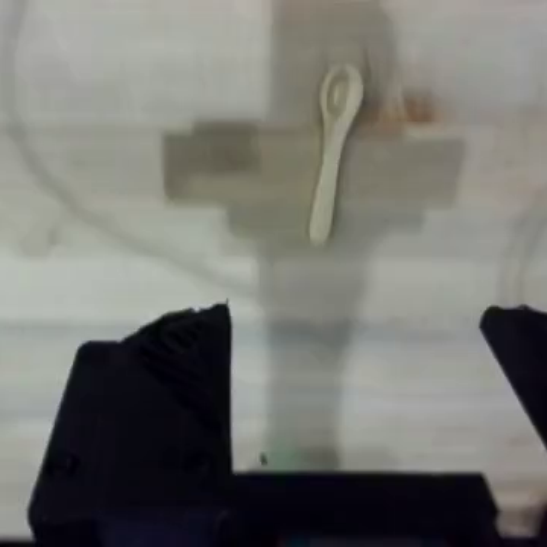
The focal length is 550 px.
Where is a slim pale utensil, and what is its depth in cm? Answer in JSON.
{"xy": [344, 88], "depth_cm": 33.5}
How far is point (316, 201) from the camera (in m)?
0.364
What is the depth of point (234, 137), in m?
0.351
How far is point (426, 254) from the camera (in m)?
0.383
